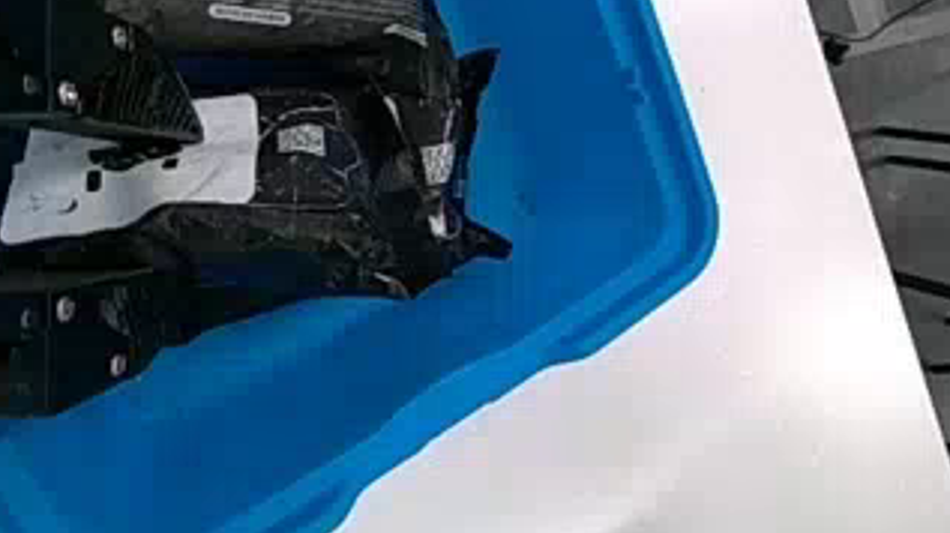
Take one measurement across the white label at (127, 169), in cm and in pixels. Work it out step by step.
Physical size ≈ 6.2 cm
Edges: (11, 193), (258, 143)
Apparent size = √((258 - 11)² + (193 - 143)²) = 252 px
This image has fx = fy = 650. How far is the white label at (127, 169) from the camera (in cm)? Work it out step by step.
Depth = focal length × physical size / apparent size = 650 × 6.2 / 252 = 16.0 cm
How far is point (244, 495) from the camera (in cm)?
18.4
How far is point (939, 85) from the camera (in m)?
1.640
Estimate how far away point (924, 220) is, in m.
1.631
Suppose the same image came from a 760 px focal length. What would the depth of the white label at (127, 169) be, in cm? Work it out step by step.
Depth = focal length × physical size / apparent size = 760 × 6.2 / 252 = 18.7 cm
